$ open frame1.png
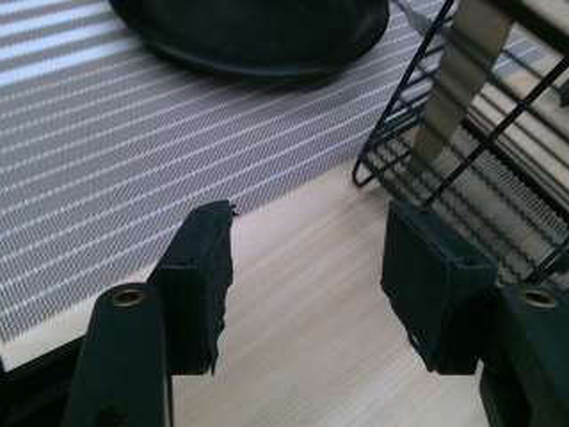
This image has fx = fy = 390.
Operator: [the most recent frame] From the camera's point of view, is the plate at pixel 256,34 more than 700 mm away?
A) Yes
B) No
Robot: B
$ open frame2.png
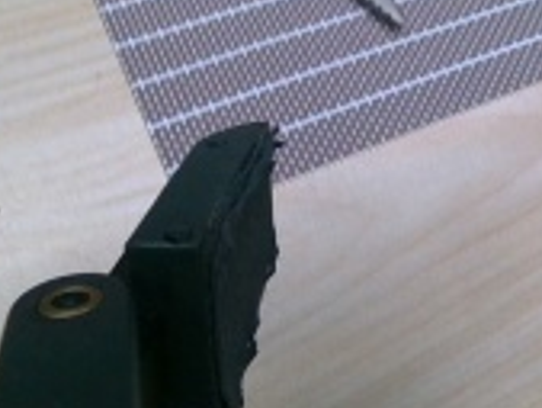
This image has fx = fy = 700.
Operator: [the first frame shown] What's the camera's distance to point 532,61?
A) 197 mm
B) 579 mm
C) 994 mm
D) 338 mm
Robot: D
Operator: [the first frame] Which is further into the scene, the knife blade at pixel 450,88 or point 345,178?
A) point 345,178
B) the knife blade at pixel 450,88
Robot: A
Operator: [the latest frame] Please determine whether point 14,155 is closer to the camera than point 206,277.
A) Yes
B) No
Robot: B
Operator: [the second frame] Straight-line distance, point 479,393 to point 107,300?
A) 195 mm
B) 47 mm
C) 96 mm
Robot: C
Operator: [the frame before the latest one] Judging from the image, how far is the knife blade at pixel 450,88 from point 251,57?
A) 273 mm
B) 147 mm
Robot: B
